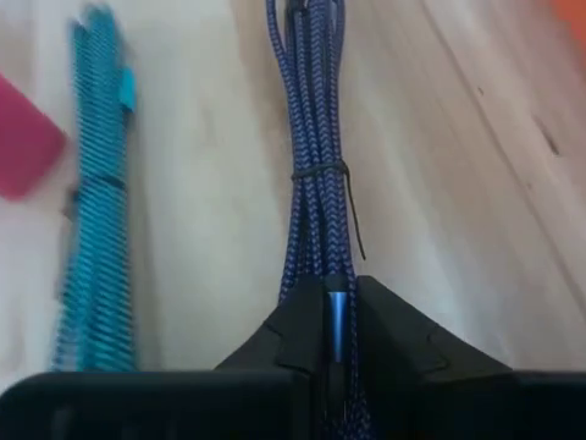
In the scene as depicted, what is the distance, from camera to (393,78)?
0.146 meters

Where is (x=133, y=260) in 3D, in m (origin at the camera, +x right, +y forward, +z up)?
(-0.052, 0.129, -0.013)

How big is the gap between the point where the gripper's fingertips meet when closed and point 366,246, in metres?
0.021

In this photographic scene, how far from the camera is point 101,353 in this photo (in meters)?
0.100

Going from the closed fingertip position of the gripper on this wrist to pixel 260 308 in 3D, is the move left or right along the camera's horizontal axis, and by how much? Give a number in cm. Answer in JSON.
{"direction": "left", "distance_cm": 2.2}

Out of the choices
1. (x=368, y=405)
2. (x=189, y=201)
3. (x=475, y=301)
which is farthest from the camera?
(x=189, y=201)

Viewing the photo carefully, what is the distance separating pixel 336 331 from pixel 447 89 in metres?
0.099

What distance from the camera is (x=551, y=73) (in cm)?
13.9

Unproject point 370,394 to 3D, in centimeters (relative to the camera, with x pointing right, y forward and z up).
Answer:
(1.7, 8.4, -3.7)

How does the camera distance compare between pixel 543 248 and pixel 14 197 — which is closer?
pixel 543 248

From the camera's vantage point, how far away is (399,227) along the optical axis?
124 mm

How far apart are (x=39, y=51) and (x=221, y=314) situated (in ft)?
0.470

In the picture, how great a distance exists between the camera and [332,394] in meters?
0.089

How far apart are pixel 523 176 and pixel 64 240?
0.503ft

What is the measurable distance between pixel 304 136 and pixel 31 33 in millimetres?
143

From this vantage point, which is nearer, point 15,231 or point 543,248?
point 543,248

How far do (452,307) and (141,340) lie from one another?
9.2cm

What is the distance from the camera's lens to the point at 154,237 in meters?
0.132

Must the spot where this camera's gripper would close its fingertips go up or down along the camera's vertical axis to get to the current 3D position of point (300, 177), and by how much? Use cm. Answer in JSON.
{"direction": "up", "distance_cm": 3.2}

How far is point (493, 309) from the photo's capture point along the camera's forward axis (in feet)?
0.365

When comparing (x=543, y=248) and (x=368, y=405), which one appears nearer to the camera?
(x=368, y=405)

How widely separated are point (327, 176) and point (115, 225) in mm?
65

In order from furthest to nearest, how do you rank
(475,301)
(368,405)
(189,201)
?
(189,201) → (475,301) → (368,405)

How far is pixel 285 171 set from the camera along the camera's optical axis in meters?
0.136

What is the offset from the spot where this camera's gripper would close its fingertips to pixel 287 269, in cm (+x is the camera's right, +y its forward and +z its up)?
(-1.4, 0.2, 0.5)

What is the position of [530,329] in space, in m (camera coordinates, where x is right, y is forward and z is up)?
(0.066, 0.108, -0.030)

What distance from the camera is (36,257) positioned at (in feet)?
0.438
